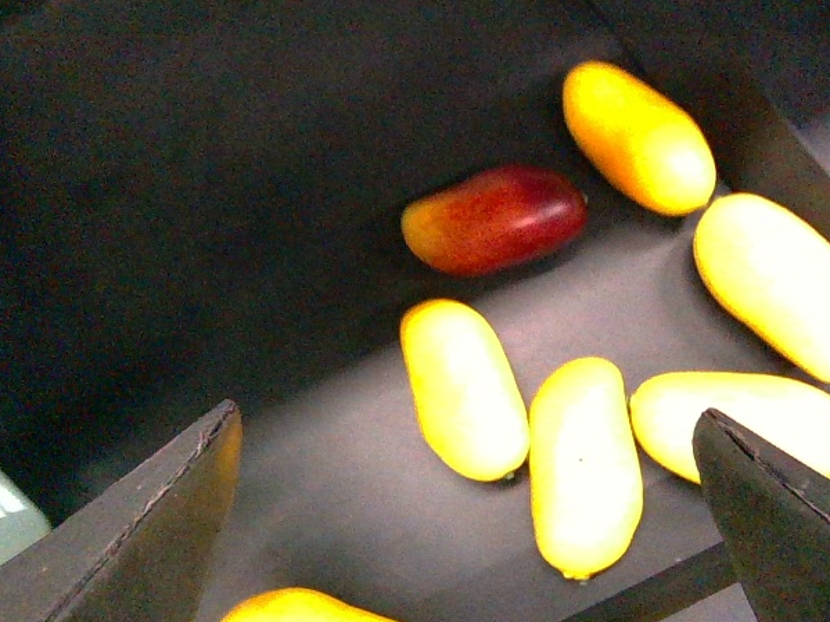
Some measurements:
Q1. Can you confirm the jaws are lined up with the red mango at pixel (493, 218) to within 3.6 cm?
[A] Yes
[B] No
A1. B

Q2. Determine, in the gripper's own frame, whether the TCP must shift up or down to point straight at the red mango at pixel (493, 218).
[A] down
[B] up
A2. A

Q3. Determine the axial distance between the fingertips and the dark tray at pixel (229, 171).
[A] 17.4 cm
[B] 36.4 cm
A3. B

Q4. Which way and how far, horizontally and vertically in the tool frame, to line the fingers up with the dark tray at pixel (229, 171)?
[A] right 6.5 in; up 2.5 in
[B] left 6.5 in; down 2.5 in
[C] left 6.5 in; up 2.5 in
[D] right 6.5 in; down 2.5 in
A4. B

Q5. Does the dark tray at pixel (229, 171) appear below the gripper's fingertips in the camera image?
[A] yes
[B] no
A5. B

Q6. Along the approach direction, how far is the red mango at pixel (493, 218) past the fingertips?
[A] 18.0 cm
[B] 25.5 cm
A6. B

